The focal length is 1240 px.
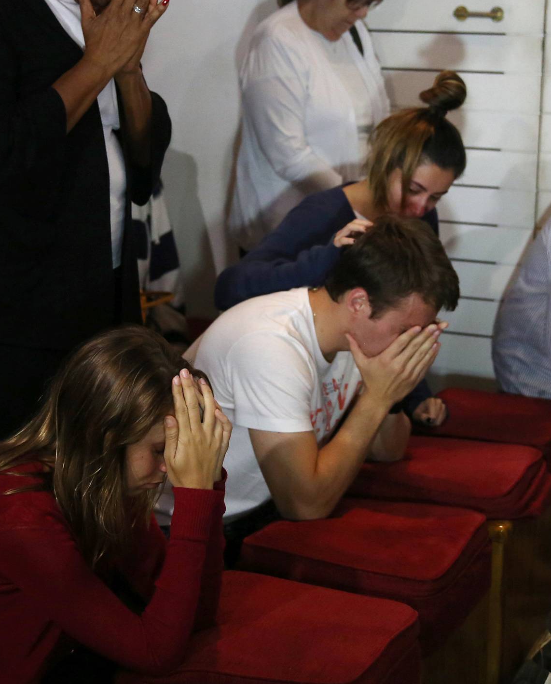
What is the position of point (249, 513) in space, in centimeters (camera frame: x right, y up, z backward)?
(-5, -31, -229)

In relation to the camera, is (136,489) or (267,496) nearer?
(136,489)

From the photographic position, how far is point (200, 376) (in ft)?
5.86

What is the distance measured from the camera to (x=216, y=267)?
3.87 m

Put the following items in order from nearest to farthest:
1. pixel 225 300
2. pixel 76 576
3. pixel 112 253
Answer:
pixel 76 576 < pixel 112 253 < pixel 225 300

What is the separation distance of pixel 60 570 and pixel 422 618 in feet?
2.11

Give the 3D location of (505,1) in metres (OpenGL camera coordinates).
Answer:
(0.65, 0.96, -3.47)

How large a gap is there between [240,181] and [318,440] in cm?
140

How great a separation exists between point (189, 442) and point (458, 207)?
2.12 m

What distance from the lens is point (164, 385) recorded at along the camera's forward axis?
169 centimetres

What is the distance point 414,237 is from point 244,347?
34 centimetres

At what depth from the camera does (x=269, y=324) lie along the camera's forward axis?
7.02ft

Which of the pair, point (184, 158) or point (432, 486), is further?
point (184, 158)

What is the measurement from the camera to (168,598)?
1.67m

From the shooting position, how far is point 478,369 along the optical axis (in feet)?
12.1

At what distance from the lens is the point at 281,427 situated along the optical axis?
206 centimetres

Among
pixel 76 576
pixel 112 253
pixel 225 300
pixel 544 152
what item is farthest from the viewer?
pixel 544 152

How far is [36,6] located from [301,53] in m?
1.40

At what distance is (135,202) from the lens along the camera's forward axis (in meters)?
2.33

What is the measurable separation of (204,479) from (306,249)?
1024mm

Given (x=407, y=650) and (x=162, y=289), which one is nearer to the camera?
(x=407, y=650)

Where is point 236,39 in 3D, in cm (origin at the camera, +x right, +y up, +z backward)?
(-12, 91, -369)

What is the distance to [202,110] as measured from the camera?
378 cm
